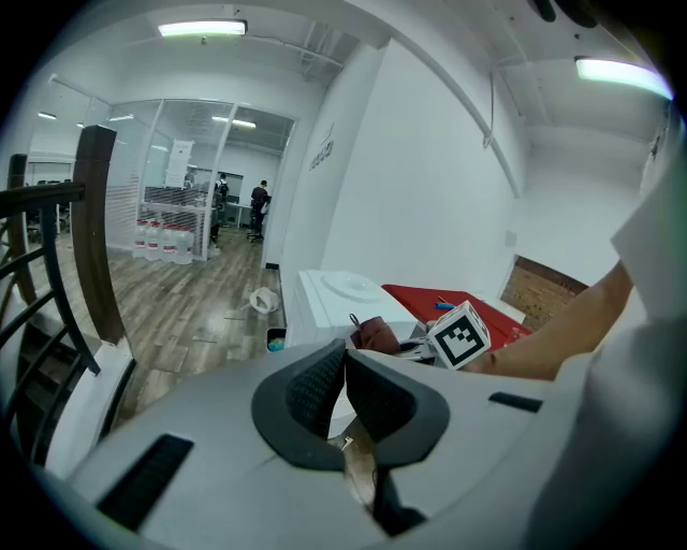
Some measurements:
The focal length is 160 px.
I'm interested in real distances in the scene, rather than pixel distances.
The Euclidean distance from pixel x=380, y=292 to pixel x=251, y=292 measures 67.3 inches.
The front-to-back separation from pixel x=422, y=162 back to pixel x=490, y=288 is 39.7 inches.
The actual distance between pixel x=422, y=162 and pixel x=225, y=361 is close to 67.2 inches.
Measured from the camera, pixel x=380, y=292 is 19.7 inches away.
